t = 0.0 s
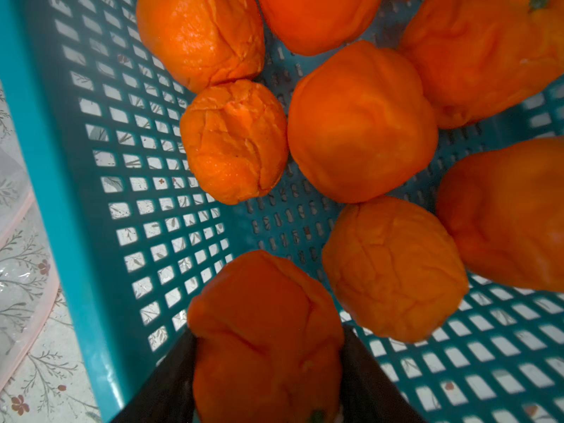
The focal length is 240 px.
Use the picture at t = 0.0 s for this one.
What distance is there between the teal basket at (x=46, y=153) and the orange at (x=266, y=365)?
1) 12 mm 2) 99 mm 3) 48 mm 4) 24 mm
2) 99 mm
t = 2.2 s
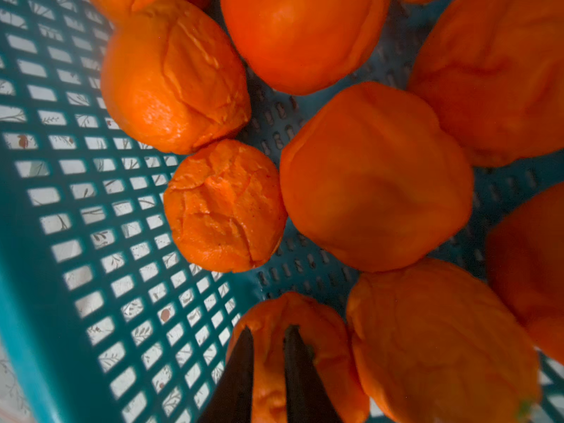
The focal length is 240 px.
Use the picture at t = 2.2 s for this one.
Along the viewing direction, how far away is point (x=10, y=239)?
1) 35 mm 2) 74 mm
2) 74 mm
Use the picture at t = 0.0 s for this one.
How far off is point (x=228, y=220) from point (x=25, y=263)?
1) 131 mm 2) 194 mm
2) 194 mm
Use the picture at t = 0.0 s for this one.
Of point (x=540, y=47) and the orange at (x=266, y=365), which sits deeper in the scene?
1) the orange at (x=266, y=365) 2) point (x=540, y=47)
2) point (x=540, y=47)
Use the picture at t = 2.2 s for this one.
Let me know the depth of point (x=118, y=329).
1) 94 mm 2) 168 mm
1) 94 mm
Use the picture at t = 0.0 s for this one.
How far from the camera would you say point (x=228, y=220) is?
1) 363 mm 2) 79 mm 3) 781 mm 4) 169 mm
4) 169 mm
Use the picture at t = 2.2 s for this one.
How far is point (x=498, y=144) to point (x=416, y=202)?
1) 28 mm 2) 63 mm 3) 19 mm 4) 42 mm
4) 42 mm
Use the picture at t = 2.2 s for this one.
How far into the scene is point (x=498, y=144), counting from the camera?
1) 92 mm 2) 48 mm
1) 92 mm
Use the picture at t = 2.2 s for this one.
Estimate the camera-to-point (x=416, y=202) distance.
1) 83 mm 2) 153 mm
1) 83 mm
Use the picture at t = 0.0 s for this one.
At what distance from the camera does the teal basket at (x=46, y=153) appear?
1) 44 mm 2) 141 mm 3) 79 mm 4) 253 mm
3) 79 mm
